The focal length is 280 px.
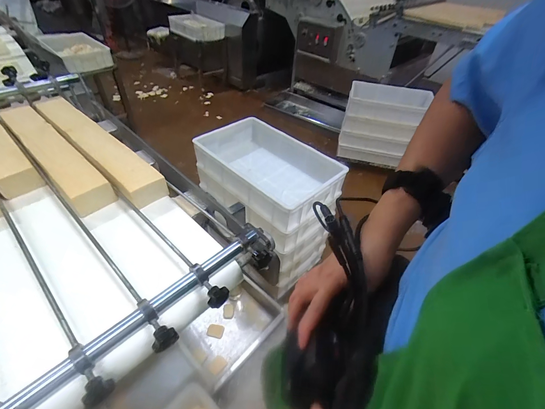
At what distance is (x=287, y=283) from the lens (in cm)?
139.8

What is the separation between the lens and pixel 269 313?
138.9cm

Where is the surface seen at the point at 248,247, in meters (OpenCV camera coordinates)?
(-0.044, 0.077, 0.499)

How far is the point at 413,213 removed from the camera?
30.7 cm

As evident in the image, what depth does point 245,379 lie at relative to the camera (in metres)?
1.143

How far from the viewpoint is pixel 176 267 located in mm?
521

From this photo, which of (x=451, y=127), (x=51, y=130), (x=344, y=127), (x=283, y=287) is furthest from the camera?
(x=344, y=127)

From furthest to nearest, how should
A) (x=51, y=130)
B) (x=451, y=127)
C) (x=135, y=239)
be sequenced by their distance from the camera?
(x=51, y=130) → (x=135, y=239) → (x=451, y=127)

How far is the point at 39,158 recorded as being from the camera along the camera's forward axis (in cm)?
64.8

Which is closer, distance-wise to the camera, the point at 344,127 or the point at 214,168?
the point at 214,168

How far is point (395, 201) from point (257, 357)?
1.129 m

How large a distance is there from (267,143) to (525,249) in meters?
1.469

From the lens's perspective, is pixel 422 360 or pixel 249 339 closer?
pixel 422 360

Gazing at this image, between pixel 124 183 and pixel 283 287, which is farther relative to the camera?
pixel 283 287

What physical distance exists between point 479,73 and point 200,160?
1267 millimetres

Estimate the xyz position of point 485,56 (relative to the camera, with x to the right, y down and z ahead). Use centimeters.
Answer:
(19.7, -13.7, 25.7)

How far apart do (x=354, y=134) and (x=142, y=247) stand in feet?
7.175

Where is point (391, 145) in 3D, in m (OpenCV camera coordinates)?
(1.034, -0.507, 2.407)

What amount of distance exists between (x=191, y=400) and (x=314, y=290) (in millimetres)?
705

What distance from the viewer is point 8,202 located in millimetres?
607

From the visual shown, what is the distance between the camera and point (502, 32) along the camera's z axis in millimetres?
248

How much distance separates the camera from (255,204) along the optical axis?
125.5cm

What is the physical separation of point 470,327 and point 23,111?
1117mm
